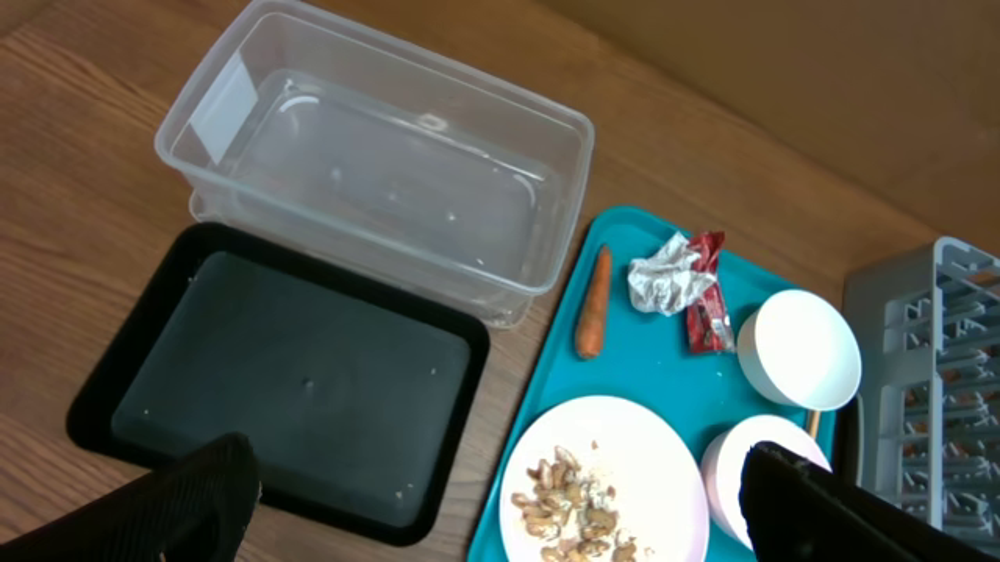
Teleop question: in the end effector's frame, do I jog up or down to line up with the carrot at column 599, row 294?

It's down in the gripper's frame.

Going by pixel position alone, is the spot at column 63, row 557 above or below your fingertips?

In the image, the spot at column 63, row 557 is below the fingertips.

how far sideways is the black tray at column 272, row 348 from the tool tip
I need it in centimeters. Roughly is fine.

Something like 19 centimeters to the left.

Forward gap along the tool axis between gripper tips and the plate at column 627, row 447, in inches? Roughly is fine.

It's 11 inches.

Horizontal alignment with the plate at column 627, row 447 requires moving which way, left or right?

Should be right.

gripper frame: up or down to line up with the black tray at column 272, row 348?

Move the gripper down.

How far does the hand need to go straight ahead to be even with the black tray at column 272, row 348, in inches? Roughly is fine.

About 11 inches.

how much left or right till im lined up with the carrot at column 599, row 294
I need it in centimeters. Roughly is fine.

Looks like 9 centimeters to the right.

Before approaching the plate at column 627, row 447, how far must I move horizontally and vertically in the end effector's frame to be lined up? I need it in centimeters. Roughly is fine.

The gripper should go 11 centimeters to the right and 27 centimeters down.

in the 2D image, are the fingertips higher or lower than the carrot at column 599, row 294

The fingertips are lower in the 2D image.

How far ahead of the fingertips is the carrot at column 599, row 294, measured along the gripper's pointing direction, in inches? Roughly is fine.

Approximately 15 inches.

